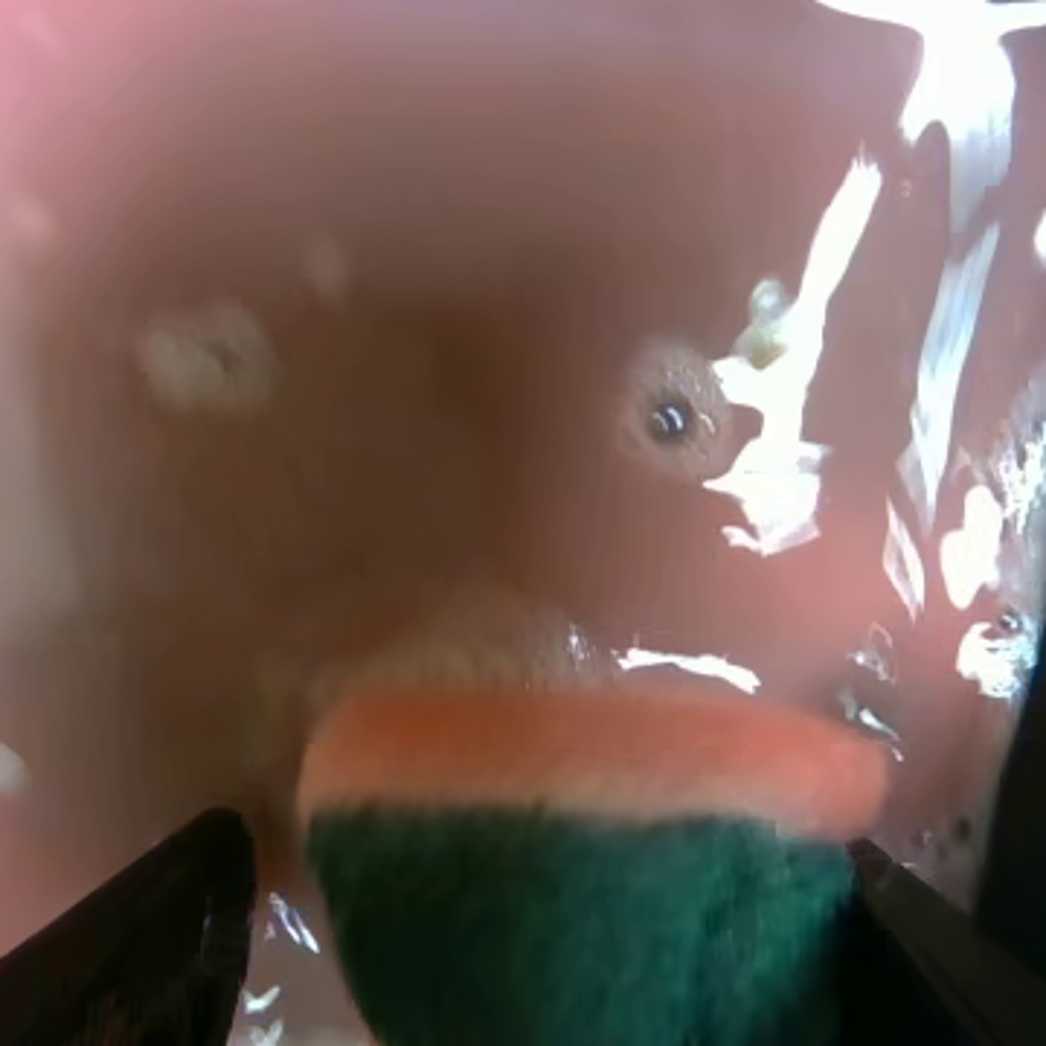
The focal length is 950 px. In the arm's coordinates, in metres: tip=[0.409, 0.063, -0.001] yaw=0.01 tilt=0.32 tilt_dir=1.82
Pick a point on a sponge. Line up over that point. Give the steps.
Sponge: pixel (594, 762)
Where the gripper would land: (513, 860)
Gap right in the image ≈ 0.008 m
Gap up in the image ≈ 0.018 m
Image right, in the arm's axes = (cos(yaw), sin(yaw)) = (cos(0.01), sin(0.01)) = (1.000, 0.010)
Image up, in the arm's axes = (-sin(yaw), cos(yaw)) = (-0.010, 1.000)
Move = gap right * image right + gap up * image up = 0.008 * (1.000, 0.010) + 0.018 * (-0.010, 1.000) = (0.008, 0.018) m
Goal = tip + move = (0.409, 0.063) + (0.008, 0.018) = (0.417, 0.081) m
Length of the move = sqrt(0.008^2 + 0.018^2) = 0.01970 m
Already lined up (within 0.02 m)? 0.01970 < 0.02, so yes
